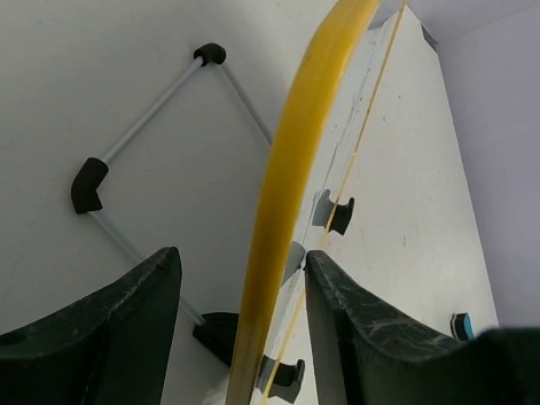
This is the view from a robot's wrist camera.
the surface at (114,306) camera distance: 9.2 cm
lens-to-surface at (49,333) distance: 7.7 cm
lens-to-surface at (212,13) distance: 31.0 cm
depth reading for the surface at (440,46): 104.8 cm
